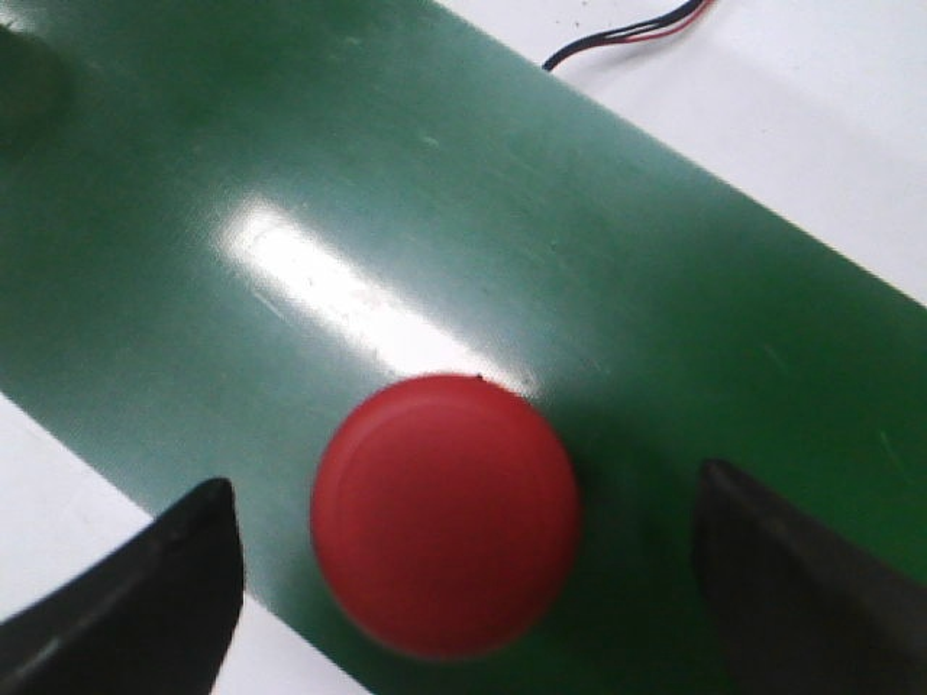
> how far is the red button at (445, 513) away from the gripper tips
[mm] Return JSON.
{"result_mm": 7}
